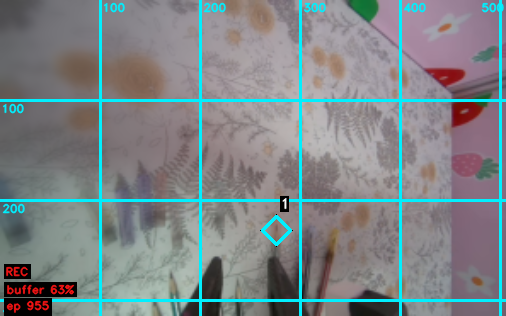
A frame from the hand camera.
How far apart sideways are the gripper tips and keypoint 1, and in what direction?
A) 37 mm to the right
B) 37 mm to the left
A
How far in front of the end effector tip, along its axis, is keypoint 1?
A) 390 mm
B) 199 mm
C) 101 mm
C
